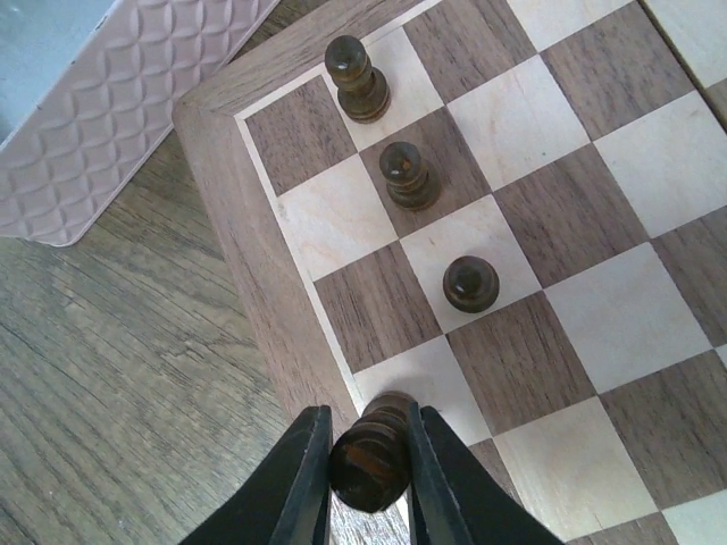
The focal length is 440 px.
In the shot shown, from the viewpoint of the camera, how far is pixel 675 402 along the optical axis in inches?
4.35

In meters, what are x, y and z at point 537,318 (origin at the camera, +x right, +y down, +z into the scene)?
(0.048, 0.013, 0.121)

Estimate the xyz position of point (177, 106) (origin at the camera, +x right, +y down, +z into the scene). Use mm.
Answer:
(-66, -59, 157)

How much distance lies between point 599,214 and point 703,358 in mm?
44

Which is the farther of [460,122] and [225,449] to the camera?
[225,449]

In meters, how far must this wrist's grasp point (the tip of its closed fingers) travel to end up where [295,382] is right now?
0.05

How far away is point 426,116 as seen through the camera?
0.13m

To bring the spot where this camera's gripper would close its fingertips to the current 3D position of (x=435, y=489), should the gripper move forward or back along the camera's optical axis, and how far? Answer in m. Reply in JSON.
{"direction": "back", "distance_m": 0.030}

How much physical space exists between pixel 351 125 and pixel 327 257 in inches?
1.67

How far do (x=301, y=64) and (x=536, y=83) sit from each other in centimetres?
7.4

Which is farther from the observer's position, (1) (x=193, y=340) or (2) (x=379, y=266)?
(1) (x=193, y=340)

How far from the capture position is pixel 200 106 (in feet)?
0.51

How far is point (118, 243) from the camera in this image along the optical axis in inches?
7.39

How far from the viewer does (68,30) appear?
8.01 inches

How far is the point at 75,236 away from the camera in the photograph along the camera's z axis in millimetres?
190

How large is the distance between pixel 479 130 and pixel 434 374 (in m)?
0.07

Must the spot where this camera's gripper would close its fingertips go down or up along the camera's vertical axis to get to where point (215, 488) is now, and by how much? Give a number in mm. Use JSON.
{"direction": "down", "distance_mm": 47}

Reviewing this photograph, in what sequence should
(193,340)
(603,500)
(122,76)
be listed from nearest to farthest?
(603,500)
(122,76)
(193,340)

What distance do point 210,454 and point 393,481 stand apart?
0.11 meters

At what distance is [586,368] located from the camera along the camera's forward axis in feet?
0.38

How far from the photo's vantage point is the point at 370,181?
0.14 m

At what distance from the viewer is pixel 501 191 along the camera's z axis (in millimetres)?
126

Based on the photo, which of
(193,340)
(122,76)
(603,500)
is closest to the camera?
(603,500)

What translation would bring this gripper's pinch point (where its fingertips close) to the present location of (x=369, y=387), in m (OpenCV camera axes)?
(0.001, 0.000, 0.035)

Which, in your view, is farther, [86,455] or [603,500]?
[86,455]

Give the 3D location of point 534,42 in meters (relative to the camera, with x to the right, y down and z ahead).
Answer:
(0.050, -0.067, 0.128)

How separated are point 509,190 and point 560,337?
43 millimetres
